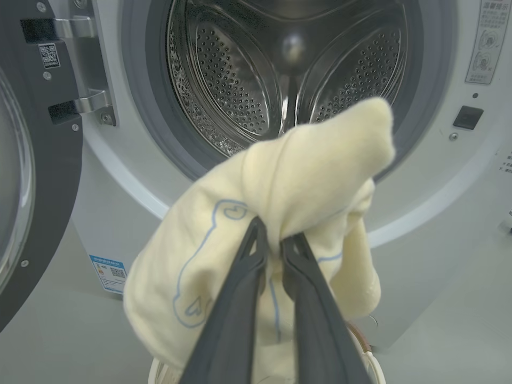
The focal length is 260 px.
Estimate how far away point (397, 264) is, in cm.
37.8
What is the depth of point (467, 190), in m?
0.295
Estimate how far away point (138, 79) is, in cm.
28.7
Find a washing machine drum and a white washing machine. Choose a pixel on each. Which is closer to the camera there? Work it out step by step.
Washing machine drum: pixel (249, 68), depth ≈ 60.7 cm
White washing machine: pixel (76, 79), depth ≈ 25.7 cm
Compare the depths: 25.7 < 60.7
Closer: white washing machine
